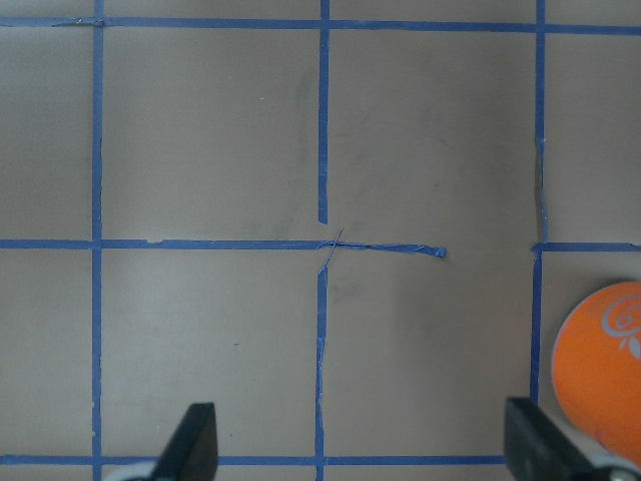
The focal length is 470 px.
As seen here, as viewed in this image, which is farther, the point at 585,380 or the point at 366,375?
the point at 366,375

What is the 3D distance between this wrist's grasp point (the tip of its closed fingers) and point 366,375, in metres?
0.36

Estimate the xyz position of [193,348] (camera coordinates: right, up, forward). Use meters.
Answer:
(-0.140, -0.115, 0.507)

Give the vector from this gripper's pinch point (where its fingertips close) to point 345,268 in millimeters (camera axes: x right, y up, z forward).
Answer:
(13, 30, 348)

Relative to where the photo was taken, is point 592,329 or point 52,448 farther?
point 52,448

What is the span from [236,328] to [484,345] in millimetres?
273

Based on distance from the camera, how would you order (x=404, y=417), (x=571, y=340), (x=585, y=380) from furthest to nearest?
(x=404, y=417)
(x=571, y=340)
(x=585, y=380)

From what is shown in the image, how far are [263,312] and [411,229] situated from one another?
0.604ft

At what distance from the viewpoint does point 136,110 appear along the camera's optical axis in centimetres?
49.8

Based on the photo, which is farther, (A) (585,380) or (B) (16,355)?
(B) (16,355)

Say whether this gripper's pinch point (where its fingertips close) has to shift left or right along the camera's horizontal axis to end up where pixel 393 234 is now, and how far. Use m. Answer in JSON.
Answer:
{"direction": "right", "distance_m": 0.066}

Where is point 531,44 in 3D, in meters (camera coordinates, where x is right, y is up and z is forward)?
(0.228, 0.215, 0.504)

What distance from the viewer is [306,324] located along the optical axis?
1.670 feet

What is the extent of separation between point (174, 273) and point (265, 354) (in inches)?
5.23

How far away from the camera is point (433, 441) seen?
0.52 meters

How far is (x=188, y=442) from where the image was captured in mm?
120

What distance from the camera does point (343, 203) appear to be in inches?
19.92

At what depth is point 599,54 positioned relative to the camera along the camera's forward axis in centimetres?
50.6

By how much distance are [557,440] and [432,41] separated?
0.47 metres

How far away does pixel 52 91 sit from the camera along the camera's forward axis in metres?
0.49

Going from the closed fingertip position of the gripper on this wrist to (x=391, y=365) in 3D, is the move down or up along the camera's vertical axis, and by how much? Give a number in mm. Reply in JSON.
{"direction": "down", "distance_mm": 78}

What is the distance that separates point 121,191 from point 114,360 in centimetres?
18.3

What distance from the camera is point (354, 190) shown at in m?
0.51

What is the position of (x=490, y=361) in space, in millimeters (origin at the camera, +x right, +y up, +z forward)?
(186, -132, 514)

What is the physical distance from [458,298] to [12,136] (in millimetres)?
513

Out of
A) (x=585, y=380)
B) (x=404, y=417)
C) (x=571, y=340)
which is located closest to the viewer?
(x=585, y=380)

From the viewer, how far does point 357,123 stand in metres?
0.50
